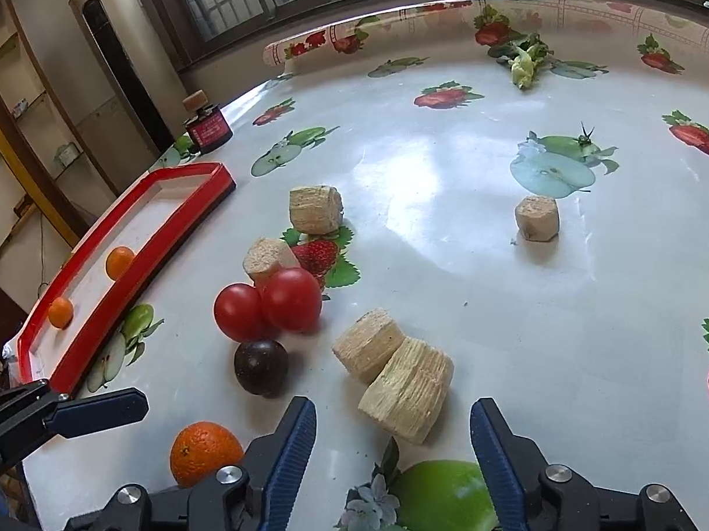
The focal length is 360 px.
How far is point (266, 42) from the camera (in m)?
1.29
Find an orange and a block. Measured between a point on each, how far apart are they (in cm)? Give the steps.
Orange: pixel (205, 446), depth ~ 12.9 cm
Block: pixel (403, 401), depth ~ 12.4 cm
Difference across the image ~ 8.6 cm
Depth difference = 12.9 - 12.4 = 0.5 cm
Total distance = sqrt(difference across the image**2 + depth difference**2) = sqrt(8.6**2 + 0.5**2) = 8.6 cm
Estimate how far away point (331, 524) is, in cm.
12.6
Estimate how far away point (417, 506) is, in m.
0.12
